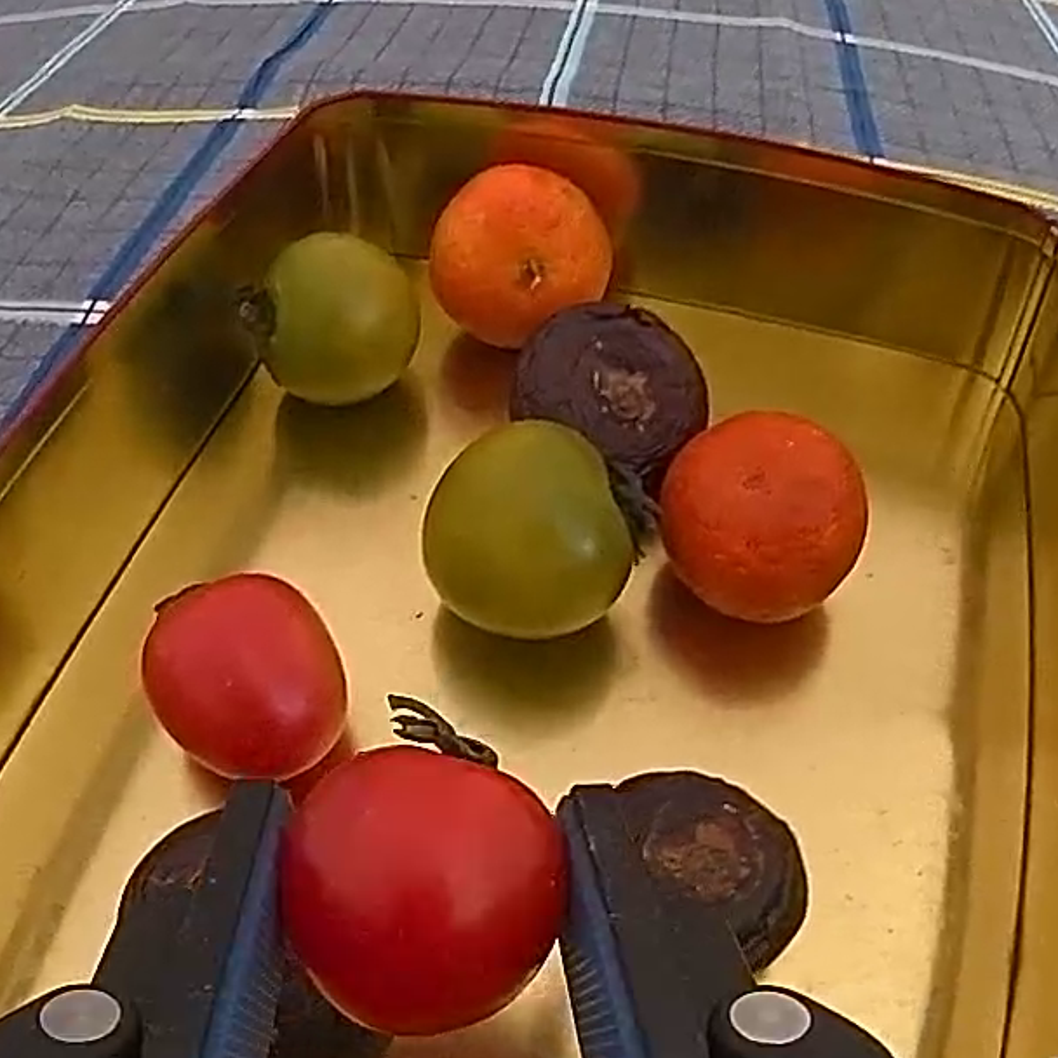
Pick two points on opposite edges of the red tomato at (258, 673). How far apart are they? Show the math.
Real span ≈ 3.0 cm
Endpoints: (161, 723), (330, 638)
Apparent span = √((330 − 161)² + (723 − 638)²) = 189 px
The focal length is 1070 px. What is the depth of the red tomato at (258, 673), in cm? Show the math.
Distance from the camera = focal length × real span / apparent span = 1070 × 3.0 / 189 = 17.0 cm
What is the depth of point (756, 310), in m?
0.243
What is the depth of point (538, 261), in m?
0.219
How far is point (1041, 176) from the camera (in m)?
0.291
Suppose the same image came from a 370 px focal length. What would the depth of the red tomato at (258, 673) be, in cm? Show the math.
Distance from the camera = focal length × real span / apparent span = 370 × 3.0 / 189 = 5.9 cm
